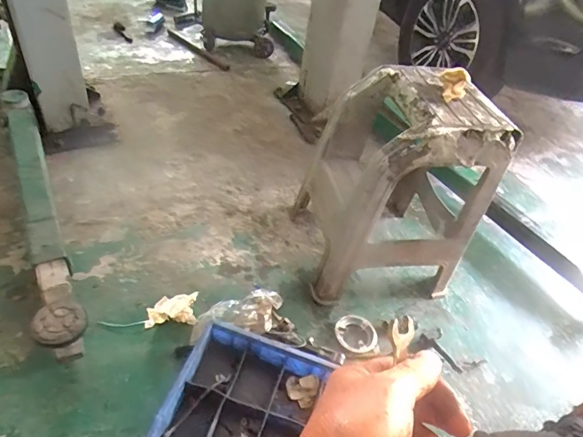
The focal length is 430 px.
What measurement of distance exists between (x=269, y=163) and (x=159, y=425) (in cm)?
103.7

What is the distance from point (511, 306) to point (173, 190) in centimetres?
122.0

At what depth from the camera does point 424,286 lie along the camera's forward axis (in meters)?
1.398

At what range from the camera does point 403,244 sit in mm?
1204

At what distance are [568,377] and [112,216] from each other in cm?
149.1

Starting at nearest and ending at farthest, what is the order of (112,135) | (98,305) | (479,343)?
(98,305)
(479,343)
(112,135)

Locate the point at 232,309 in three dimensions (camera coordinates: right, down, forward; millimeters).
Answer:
(-161, 249, 1163)

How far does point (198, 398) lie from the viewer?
98.3cm

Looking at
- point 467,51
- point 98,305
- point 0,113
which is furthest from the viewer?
point 467,51

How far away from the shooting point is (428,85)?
1129 millimetres

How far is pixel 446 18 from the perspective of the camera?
2002 millimetres

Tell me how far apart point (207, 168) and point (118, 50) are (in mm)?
1033

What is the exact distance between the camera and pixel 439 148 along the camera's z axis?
0.998 meters

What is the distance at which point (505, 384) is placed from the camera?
1216mm

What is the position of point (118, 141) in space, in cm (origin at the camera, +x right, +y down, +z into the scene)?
(-72.7, -32.3, 178.6)

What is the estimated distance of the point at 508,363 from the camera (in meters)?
1.260

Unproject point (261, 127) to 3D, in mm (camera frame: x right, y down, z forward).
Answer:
(-129, -394, 1841)

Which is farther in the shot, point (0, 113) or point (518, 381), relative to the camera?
point (0, 113)

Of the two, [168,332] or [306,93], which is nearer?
[168,332]

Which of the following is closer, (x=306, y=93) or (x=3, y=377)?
(x=3, y=377)

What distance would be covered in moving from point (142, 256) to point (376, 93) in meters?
0.859

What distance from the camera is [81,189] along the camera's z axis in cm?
145.4

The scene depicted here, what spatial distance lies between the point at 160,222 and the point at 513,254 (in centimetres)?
124.9
